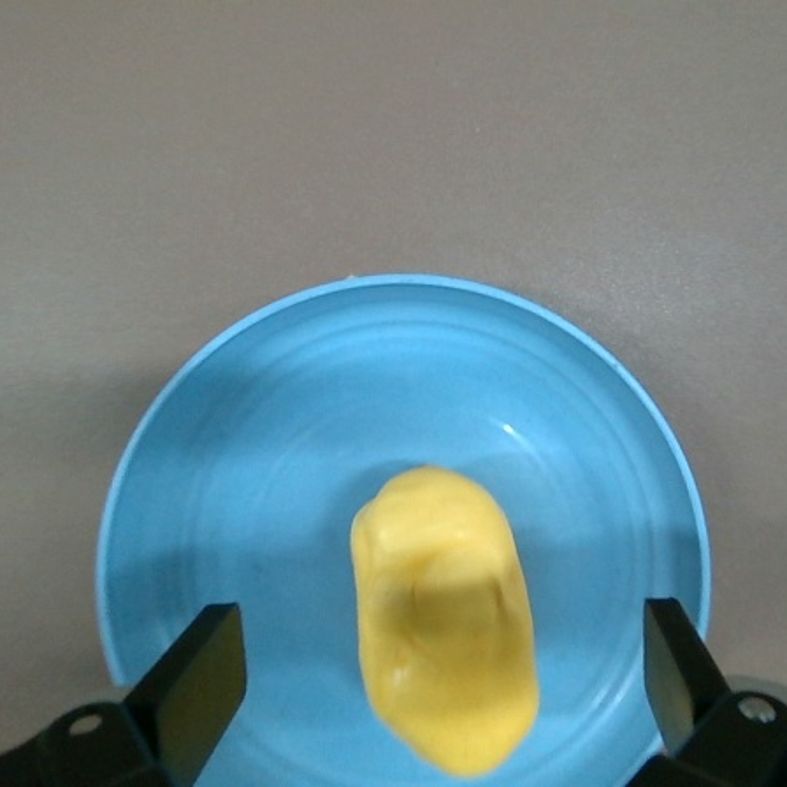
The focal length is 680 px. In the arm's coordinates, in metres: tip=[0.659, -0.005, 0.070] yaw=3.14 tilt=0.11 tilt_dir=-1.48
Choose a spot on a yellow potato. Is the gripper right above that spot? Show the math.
Yellow potato: pixel (445, 638)
Spot straight below the gripper: (449, 586)
Offset right in the picture ≈ -0.001 m
Offset up in the picture ≈ -0.014 m
Picture right, in the arm's axes = (cos(yaw), sin(yaw)) = (cos(3.14), sin(3.14)) = (-1.000, 0.002)
Picture up, in the arm's axes = (-sin(yaw), cos(yaw)) = (-0.002, -1.000)
Move = offset right × picture right + offset up × picture up = -0.001 × (-1.000, 0.002) + (-0.014) × (-0.002, -1.000) = (0.001, 0.014) m
Goal = tip + move = (0.659, -0.005) + (0.001, 0.014) = (0.660, 0.009) m
Distance to move = √(0.001² + 0.014²) = 0.014 m
Lined up (within 0.02 m)? 0.014 < 0.02, so yes
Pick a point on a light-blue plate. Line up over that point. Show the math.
Light-blue plate: pixel (239, 454)
Spot straight below the gripper: (449, 586)
Offset right in the picture ≈ -0.073 m
Offset up in the picture ≈ 0.031 m
Picture right, in the arm's axes = (cos(yaw), sin(yaw)) = (cos(3.14), sin(3.14)) = (-1.000, 0.002)
Picture up, in the arm's axes = (-sin(yaw), cos(yaw)) = (-0.002, -1.000)
Move = offset right × picture right + offset up × picture up = -0.073 × (-1.000, 0.002) + 0.031 × (-0.002, -1.000) = (0.073, -0.031) m
Goal = tip + move = (0.659, -0.005) + (0.073, -0.031) = (0.732, -0.036) m
Distance to move = √(0.073² + (-0.031)²) = 0.079 m
Lined up before the move (within 0.02 m)? 0.079 ≥ 0.02, so no
